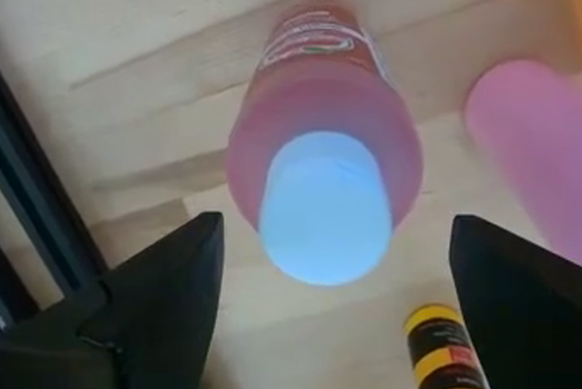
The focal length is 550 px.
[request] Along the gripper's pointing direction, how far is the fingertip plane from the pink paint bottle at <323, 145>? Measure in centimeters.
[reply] The pink paint bottle at <323, 145>: 1.3 centimeters.
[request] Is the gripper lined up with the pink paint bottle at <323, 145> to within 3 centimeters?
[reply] yes
